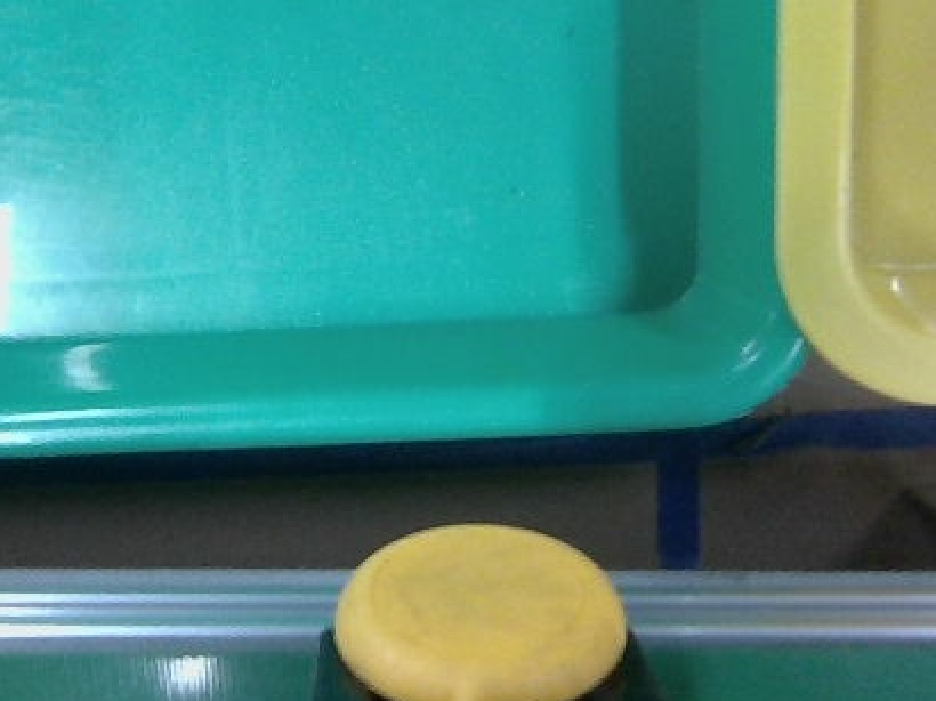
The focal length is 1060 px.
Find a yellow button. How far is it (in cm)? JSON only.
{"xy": [471, 619], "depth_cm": 13.9}
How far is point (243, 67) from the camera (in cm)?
23.6
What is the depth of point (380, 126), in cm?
23.7
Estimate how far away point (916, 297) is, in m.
0.227
